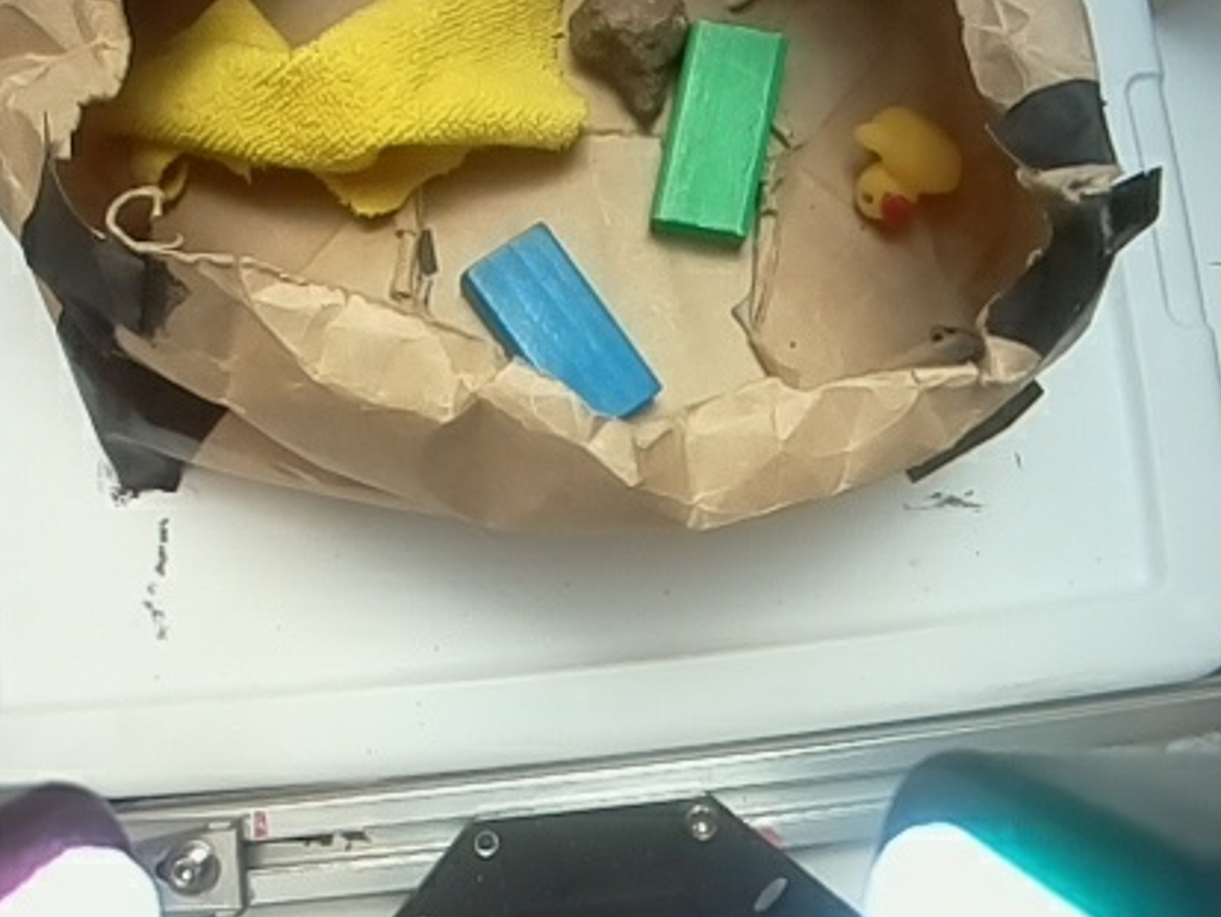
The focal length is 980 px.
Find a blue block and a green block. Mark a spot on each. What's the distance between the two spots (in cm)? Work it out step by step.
Blue block: at (526, 287), depth ≈ 28.2 cm
Green block: at (724, 95), depth ≈ 28.1 cm
Offset in the image plane ≈ 8.1 cm
Depth offset = 28.2 - 28.1 = 0.1 cm
Total distance = √(offset in the image plane² + depth offset²) = √(8.1² + 0.1²) = 8.1 cm
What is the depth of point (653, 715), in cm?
28.3
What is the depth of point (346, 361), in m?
0.189
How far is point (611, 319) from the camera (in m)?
0.283
